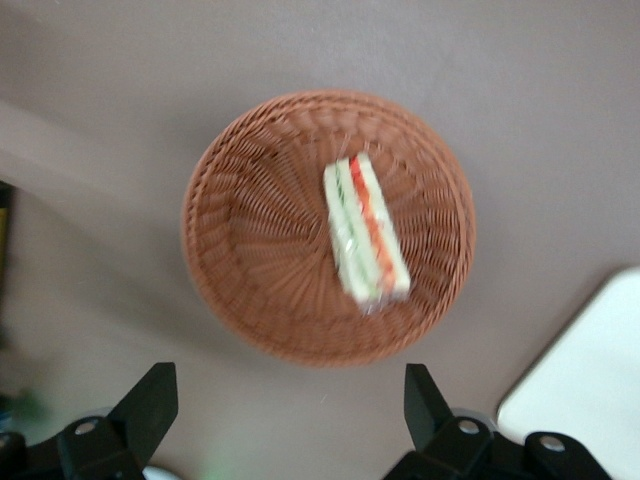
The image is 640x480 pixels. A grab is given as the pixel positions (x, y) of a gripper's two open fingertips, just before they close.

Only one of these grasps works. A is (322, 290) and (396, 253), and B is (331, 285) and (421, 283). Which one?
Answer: B

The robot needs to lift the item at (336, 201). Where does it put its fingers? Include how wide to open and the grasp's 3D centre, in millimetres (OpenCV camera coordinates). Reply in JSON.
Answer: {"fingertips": [[338, 286], [412, 265]], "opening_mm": 67, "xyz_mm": [46, 27, 343]}

